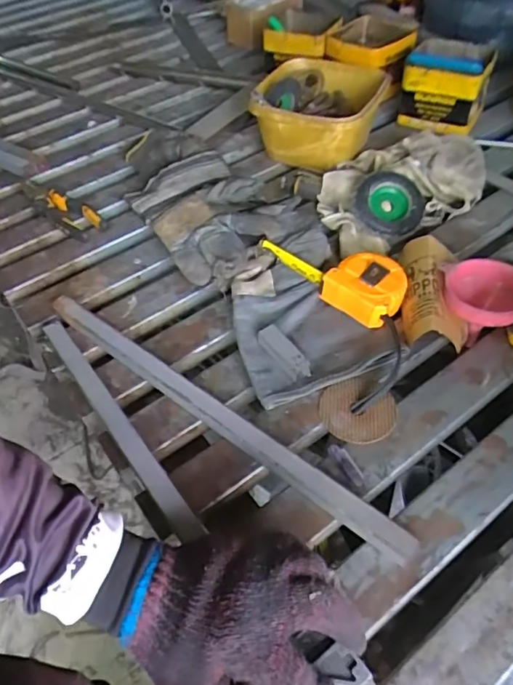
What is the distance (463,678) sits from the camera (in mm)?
356

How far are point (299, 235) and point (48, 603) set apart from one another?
431 millimetres

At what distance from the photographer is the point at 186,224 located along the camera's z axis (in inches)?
25.51

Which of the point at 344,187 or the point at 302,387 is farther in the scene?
the point at 344,187

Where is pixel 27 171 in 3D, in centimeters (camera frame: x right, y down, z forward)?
(-34.8, -26.1, 79.1)

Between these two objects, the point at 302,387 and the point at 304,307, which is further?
the point at 304,307

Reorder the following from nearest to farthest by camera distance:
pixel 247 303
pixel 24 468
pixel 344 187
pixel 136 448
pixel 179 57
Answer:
pixel 24 468, pixel 136 448, pixel 247 303, pixel 344 187, pixel 179 57

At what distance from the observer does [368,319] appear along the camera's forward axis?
547 mm

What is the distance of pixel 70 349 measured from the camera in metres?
0.558

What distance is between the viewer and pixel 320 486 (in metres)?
0.430

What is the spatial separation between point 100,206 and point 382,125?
0.461m

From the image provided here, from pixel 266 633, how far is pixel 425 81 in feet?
2.396

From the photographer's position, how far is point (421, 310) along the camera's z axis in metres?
0.530

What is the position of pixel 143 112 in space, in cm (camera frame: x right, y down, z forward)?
(-19.1, -38.8, 87.6)

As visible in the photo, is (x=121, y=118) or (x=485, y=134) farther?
(x=121, y=118)

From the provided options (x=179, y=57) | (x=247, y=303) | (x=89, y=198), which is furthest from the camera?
(x=179, y=57)

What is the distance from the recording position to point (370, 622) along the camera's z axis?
0.384m

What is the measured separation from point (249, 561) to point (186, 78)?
872mm

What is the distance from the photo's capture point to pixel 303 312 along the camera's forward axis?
57.4 centimetres

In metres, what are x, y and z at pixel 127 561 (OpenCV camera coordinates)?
(-0.088, 0.149, 0.353)

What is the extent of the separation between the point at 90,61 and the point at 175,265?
61.6 cm

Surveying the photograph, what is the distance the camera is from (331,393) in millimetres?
508

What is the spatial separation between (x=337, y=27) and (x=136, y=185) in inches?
16.82
